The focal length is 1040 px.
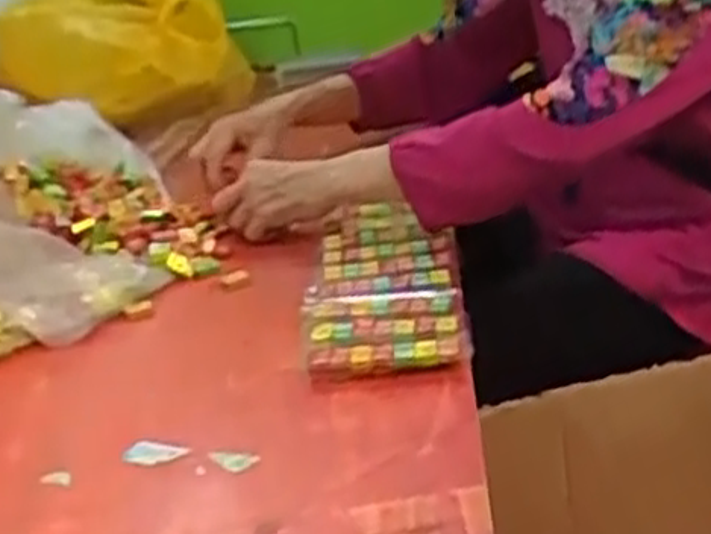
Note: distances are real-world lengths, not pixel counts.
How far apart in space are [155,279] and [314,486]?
1.184 feet

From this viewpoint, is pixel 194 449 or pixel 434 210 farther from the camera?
pixel 434 210

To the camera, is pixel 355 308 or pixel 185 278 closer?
pixel 355 308

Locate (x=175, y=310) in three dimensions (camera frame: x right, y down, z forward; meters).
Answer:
(-0.161, 0.039, 0.941)

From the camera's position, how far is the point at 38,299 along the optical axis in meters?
0.898

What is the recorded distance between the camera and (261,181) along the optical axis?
3.354ft

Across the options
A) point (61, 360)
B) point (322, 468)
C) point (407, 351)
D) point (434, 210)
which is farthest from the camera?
point (434, 210)

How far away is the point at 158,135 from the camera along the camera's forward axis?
1.322m

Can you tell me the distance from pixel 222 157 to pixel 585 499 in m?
0.550

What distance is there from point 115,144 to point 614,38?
61.9 centimetres

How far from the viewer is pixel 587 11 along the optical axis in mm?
1192

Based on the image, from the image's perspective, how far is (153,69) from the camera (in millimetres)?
1412

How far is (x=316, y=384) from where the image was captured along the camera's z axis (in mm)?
786

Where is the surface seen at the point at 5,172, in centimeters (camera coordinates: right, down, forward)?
(-38.3, -10.4, 116.2)

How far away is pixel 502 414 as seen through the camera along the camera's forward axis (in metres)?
1.060

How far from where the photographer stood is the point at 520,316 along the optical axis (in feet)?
3.946

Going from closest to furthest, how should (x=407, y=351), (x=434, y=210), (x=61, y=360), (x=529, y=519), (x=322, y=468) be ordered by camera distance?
(x=322, y=468)
(x=407, y=351)
(x=61, y=360)
(x=434, y=210)
(x=529, y=519)

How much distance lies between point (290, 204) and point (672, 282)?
51.8 cm

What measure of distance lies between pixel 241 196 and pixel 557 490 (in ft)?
1.490

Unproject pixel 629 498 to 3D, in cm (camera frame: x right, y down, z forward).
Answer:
(30.0, 25.3, 112.5)

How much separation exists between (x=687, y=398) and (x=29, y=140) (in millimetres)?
839

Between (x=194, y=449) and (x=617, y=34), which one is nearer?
(x=194, y=449)

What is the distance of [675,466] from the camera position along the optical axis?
1.128m
